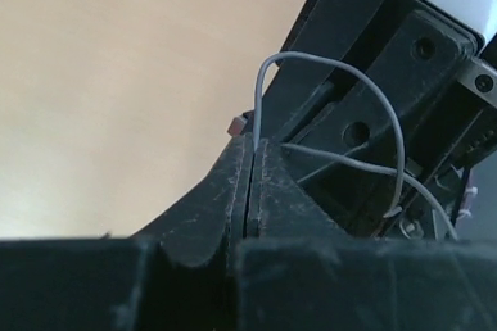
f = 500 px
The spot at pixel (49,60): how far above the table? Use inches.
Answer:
0.0
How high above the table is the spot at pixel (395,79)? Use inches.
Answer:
11.4
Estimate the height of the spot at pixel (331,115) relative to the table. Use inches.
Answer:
10.7
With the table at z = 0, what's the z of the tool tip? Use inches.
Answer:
10.3
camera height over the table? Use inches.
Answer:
14.6
